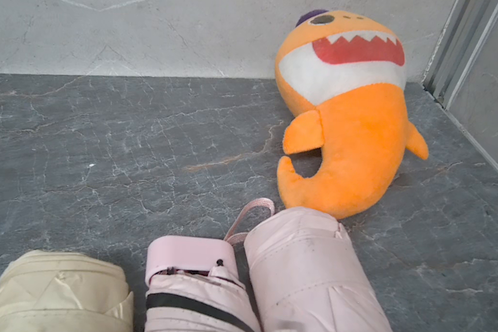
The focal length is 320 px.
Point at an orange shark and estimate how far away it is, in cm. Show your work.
Pixel: (344, 122)
Edge pixels: (349, 12), (353, 215)
Size in pixels = √((353 − 349)² + (215 − 12)²) = 203 px
True size ≈ 17.1 cm
Depth = focal length × true size / size in pixels = 320 × 17.1 / 203 = 27.0 cm
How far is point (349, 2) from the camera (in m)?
0.388
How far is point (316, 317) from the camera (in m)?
0.154
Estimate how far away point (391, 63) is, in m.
0.262
